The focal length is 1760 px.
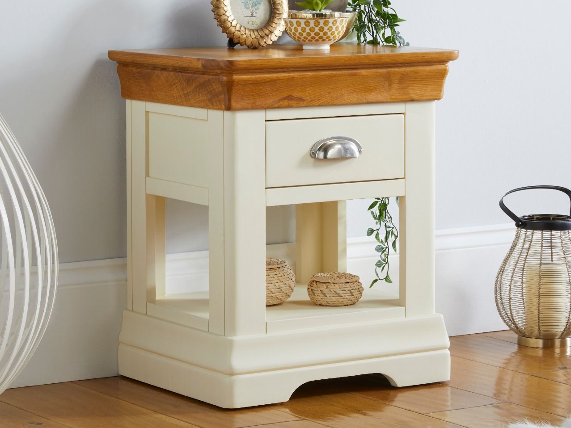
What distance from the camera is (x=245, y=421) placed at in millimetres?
3104

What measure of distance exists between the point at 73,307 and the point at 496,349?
3.39 feet

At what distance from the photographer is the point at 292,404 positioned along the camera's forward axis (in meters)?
3.28

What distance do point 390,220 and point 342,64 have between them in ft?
2.58

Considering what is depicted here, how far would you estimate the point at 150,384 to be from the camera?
3.50 metres

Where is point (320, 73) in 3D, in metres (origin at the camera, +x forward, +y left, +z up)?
(3.23, -0.06, 0.26)

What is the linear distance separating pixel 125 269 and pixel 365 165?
617mm

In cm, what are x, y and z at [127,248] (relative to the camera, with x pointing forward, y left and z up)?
(360, 32, -7)

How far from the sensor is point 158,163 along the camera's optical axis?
3.43 m

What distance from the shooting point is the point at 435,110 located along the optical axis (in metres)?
4.16

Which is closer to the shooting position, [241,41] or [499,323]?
[241,41]

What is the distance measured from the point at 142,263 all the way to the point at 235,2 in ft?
1.86

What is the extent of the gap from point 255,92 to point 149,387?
69cm

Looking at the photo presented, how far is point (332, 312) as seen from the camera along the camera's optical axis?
3.41 metres

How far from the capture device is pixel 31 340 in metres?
2.94

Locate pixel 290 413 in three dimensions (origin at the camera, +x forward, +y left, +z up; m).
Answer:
(3.19, -0.01, -0.36)

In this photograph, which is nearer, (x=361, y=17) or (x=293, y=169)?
(x=293, y=169)

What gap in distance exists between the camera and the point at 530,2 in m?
4.38

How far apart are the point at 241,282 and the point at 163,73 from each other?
1.44 ft

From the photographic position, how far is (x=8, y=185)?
113 inches
